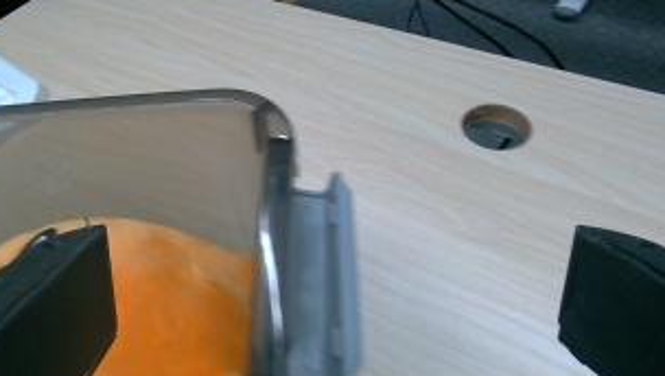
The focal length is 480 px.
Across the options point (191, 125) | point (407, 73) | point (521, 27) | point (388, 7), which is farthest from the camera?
point (388, 7)

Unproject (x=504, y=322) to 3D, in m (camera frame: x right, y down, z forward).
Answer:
(0.095, 0.076, 0.271)

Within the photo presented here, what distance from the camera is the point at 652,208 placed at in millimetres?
315

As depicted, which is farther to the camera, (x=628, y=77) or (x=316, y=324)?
(x=628, y=77)

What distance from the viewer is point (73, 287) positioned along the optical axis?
0.069 m

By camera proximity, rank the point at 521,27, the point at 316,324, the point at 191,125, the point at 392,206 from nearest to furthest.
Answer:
the point at 316,324
the point at 191,125
the point at 392,206
the point at 521,27

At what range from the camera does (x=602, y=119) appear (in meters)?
0.369

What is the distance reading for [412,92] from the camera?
0.401 m

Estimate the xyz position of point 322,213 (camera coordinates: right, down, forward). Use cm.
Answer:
(-0.4, 1.0, 19.6)

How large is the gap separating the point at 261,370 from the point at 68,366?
7.9 centimetres

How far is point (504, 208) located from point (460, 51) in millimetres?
174

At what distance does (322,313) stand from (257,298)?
1.08 inches

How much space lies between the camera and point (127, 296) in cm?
17.1

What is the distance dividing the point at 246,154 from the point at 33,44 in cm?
40.2

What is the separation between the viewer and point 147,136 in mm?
233

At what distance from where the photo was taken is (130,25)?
501 mm

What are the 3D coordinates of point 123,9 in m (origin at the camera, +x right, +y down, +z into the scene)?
(-0.234, -0.199, 0.522)

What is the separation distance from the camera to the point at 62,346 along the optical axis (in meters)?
0.066

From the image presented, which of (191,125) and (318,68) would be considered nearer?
(191,125)

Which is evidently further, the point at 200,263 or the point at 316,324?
the point at 200,263

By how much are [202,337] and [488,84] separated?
1.054 feet

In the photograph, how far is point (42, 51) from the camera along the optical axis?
48.0 centimetres

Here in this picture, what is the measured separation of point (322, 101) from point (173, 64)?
0.158 meters
